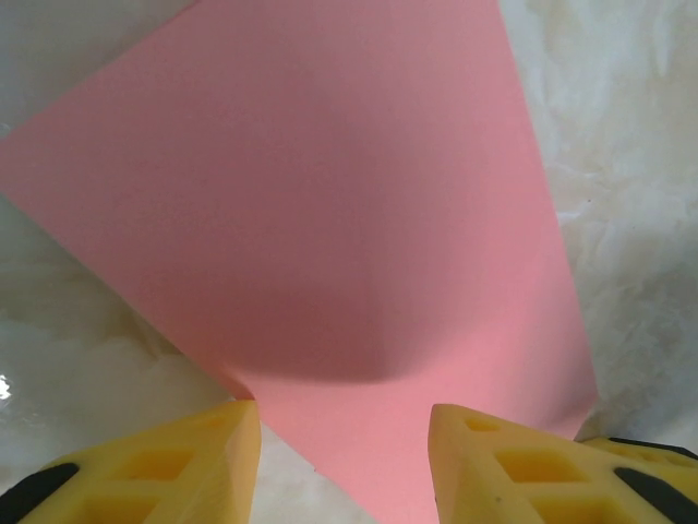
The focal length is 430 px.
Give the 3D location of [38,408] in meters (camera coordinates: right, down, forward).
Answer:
(-0.058, 0.028, 0.082)

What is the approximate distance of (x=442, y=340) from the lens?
12.6cm

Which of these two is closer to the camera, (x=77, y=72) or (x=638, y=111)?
(x=77, y=72)

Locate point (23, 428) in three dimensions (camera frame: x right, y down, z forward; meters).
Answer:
(-0.061, 0.031, 0.082)

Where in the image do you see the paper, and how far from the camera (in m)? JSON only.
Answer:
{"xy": [327, 218], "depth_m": 0.096}

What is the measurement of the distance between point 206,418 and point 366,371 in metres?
0.049

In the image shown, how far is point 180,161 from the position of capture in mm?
78

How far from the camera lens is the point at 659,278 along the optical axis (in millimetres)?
173

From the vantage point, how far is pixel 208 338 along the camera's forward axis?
3.67 inches

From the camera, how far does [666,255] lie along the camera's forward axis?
0.170 metres

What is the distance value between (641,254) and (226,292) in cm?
15.5

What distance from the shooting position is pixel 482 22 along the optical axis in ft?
0.319

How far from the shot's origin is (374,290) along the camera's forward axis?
0.109 meters

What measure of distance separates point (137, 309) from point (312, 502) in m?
0.080

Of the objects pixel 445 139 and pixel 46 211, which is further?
pixel 445 139

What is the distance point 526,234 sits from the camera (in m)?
0.127

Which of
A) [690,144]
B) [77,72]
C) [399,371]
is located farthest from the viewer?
[690,144]

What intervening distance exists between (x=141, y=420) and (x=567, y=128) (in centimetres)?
13.3
